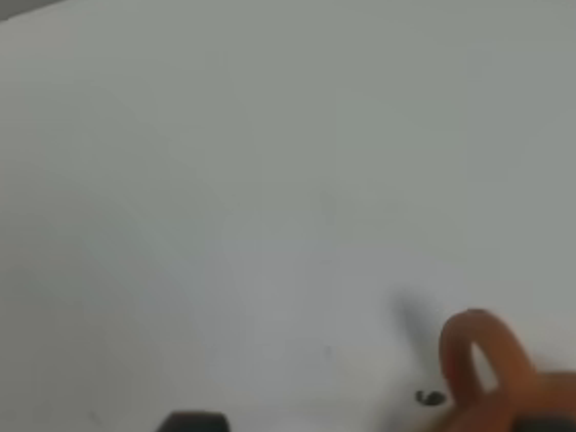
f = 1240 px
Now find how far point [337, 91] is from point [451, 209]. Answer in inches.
2.6
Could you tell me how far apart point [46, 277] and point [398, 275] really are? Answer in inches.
4.6
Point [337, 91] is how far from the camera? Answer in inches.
18.3
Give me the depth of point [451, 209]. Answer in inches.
17.3
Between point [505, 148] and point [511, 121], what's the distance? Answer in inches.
0.5
